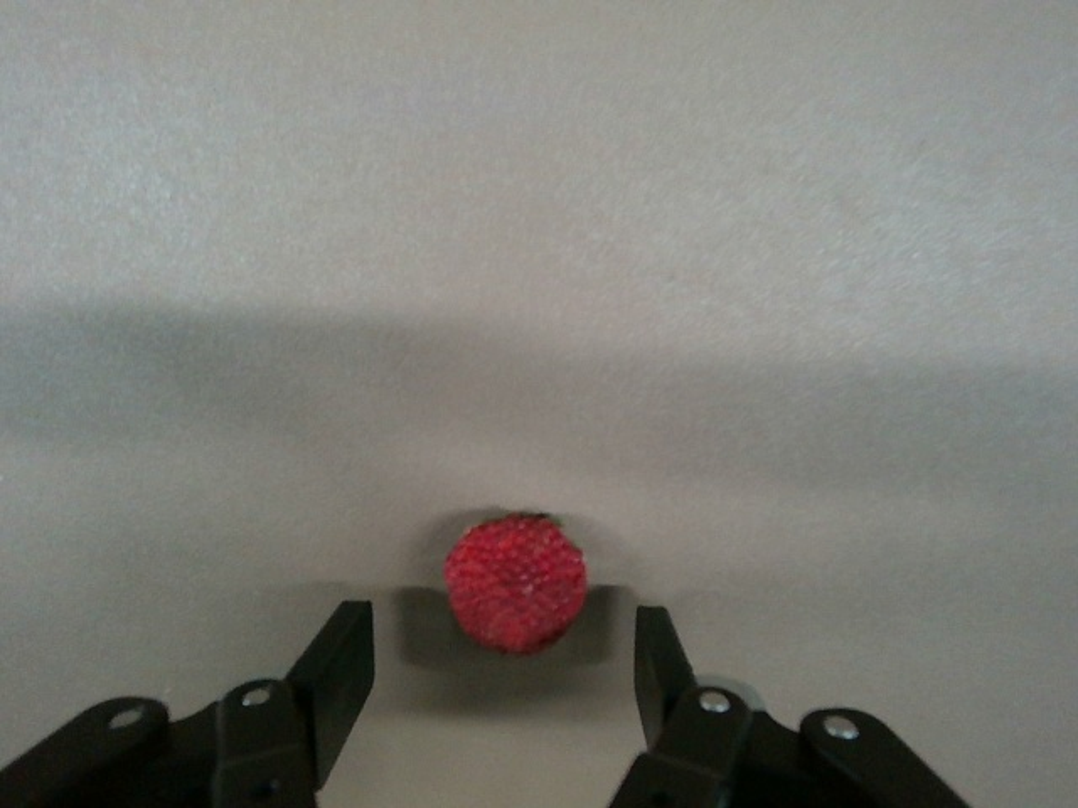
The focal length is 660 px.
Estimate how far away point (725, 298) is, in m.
0.151
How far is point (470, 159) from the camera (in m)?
0.145
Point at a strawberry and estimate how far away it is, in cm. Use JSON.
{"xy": [514, 571], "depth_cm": 14.7}
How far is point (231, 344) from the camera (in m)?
0.151
